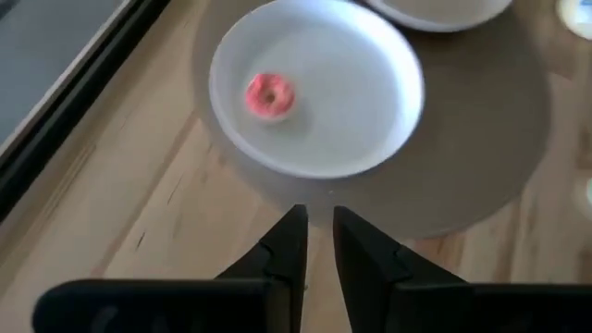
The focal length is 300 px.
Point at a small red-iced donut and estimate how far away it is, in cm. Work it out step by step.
Location: (270, 89)
Endpoints: (249, 86), (290, 107)
Span in pixels = √((290 − 249)² + (107 − 86)²) = 46 px
Physical span ≈ 4.4 cm
Distance from the camera = focal length × physical span ÷ span in pixels = 300 × 4.4 ÷ 46 = 28.7 cm
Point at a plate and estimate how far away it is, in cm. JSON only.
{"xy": [319, 42], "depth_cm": 32.1}
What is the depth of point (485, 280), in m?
0.26
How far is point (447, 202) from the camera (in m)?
0.28
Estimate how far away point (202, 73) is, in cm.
30.7
